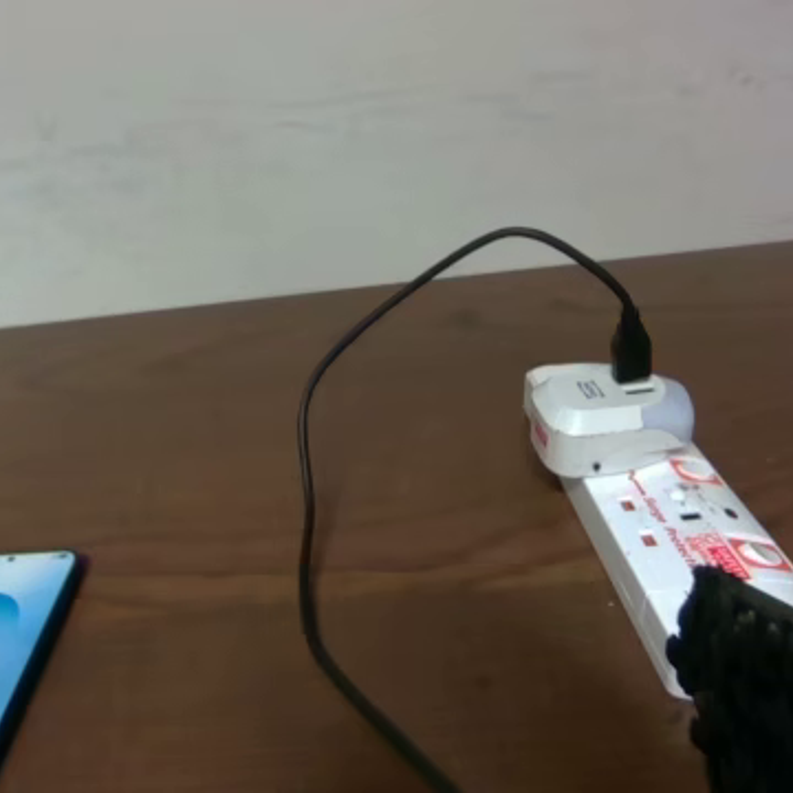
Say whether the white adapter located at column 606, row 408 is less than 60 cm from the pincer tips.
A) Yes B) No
A)
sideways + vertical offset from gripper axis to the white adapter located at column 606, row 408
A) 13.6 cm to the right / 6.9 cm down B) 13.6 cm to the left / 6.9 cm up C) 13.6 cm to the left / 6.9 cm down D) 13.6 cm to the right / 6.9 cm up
A)
